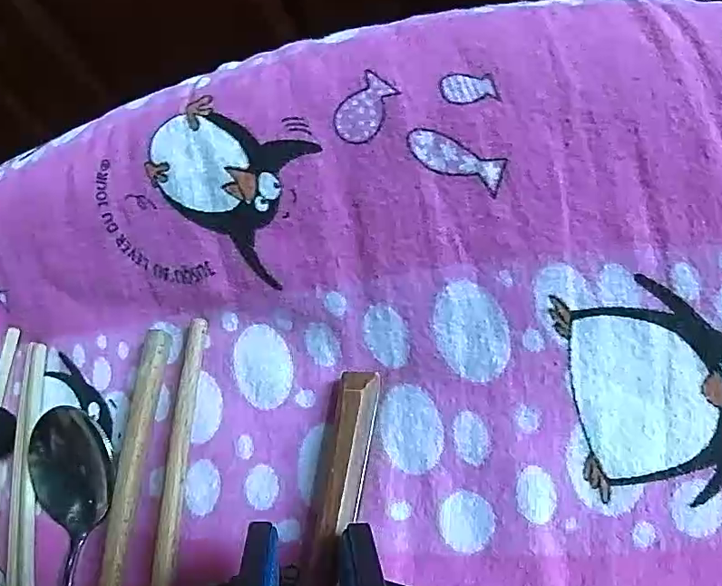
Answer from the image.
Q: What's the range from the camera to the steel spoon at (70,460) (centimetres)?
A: Somewhere near 16.0 centimetres.
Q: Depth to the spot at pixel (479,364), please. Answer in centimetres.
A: Its depth is about 13.4 centimetres.
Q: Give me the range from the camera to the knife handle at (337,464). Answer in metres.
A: It's about 0.133 metres away.
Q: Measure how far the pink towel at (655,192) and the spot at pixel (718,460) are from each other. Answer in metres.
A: My estimate is 0.064 metres.
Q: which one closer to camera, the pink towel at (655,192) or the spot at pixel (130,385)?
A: The pink towel at (655,192) is nearer.
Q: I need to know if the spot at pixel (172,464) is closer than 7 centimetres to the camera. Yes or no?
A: no
